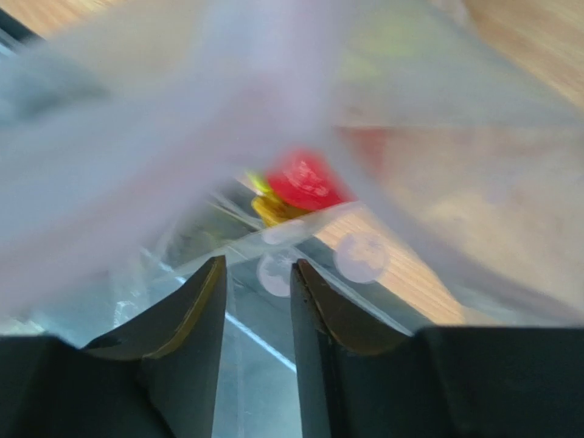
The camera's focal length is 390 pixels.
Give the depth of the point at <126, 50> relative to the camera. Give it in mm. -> about 332 mm
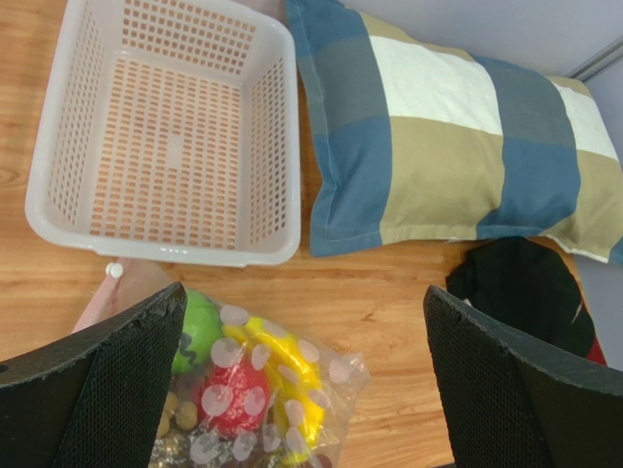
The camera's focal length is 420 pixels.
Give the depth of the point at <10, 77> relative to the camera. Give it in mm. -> about 499 mm
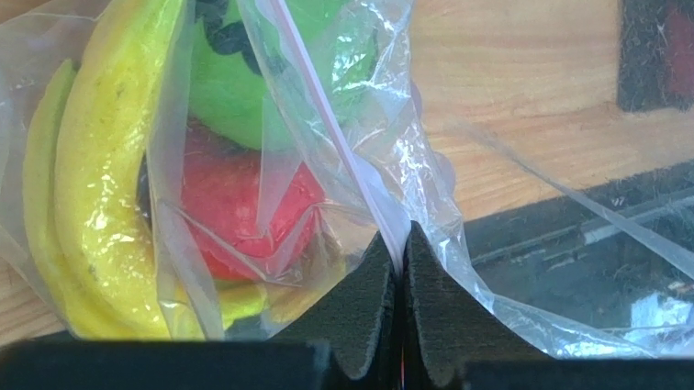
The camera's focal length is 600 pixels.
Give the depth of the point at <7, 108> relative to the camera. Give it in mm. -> about 268 mm
